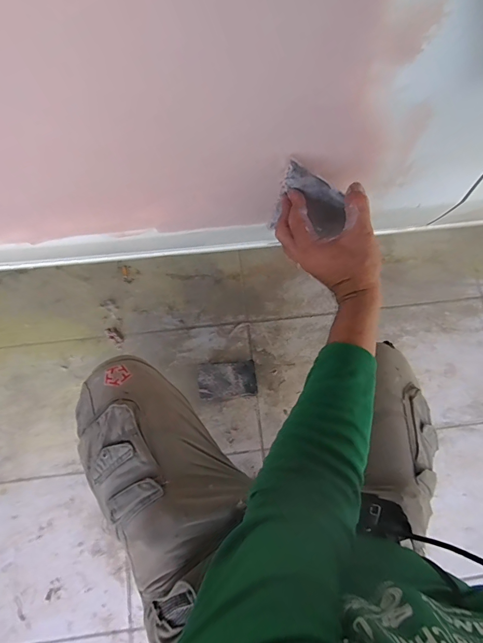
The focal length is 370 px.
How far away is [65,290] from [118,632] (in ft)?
2.438

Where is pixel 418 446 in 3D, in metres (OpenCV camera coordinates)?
(0.266, 0.187, 0.548)

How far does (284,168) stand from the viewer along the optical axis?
0.424 metres

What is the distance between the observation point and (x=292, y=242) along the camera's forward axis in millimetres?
444

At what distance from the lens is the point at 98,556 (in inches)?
29.97

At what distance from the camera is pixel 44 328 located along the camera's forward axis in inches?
35.64

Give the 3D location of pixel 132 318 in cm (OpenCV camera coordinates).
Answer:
(-26.6, -0.6, 91.8)

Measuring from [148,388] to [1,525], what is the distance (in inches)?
20.66

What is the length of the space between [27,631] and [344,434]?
2.646 feet

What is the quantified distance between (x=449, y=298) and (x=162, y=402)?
0.761 m

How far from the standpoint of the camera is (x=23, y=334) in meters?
0.901

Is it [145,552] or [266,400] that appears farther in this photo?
[266,400]

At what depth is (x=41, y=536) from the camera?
776 mm

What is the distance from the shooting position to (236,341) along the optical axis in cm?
89.8

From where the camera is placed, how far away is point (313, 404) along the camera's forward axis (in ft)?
1.202

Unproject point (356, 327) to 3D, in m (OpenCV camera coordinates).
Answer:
(0.125, 0.007, 0.401)

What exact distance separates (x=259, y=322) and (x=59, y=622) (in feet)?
2.417

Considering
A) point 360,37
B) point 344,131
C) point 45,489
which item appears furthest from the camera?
point 45,489

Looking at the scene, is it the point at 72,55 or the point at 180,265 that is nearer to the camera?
the point at 72,55

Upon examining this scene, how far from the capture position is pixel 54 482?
2.648 ft

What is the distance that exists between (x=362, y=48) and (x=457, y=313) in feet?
2.567

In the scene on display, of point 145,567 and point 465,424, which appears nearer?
point 145,567

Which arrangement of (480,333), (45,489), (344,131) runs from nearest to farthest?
(344,131)
(45,489)
(480,333)
